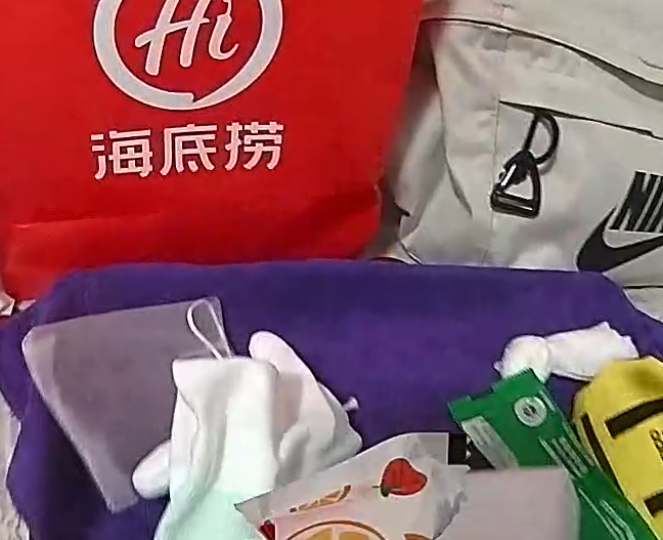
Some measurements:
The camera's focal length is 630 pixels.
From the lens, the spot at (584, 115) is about 0.353 m away.
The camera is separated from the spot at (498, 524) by 0.193 m.
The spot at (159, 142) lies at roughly 0.300 m from the camera.
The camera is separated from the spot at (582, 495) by 0.267 m.
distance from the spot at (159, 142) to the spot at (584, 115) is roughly 0.242 m
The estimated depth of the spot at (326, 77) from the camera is 0.303 m.
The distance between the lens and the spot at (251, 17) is 0.273 m.
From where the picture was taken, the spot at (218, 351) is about 0.308 m away.
